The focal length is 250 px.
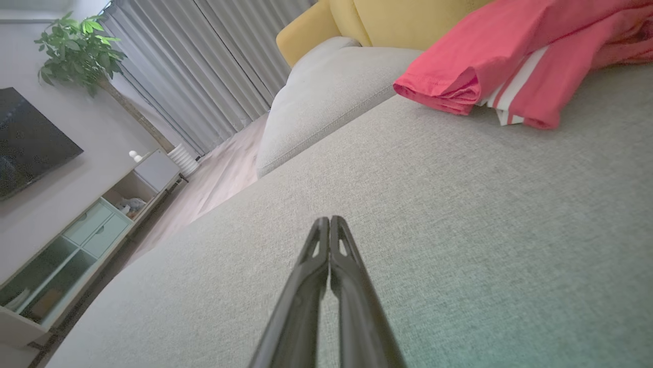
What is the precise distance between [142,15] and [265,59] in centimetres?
149.6

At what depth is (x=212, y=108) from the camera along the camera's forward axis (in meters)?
3.507

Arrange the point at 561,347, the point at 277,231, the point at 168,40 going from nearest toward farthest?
the point at 561,347
the point at 277,231
the point at 168,40

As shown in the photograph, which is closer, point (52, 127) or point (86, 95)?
point (52, 127)

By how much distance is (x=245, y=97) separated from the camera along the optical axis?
344.7 centimetres

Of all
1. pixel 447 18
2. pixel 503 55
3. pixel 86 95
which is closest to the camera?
pixel 503 55

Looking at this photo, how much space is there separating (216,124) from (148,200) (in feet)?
5.217

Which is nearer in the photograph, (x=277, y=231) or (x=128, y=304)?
(x=277, y=231)

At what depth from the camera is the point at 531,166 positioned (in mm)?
162

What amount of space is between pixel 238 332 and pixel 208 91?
3.891 m

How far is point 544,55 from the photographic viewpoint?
0.561ft

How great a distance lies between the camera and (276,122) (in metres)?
0.791

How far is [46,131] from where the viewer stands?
2014mm

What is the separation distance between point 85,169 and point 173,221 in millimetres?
1075

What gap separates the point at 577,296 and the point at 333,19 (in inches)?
109.54

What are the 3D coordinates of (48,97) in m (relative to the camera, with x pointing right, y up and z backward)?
(-2.602, 0.990, -2.197)

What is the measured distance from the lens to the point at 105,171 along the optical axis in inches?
94.83

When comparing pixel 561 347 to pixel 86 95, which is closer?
pixel 561 347

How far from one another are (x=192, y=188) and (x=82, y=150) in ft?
3.311

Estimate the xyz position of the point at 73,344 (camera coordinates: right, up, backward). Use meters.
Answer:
(-0.406, -0.225, -0.379)

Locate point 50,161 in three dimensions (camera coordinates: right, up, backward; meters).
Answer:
(-2.267, 0.351, -1.956)

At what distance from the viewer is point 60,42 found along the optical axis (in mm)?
2214

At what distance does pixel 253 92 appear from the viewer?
342.3cm
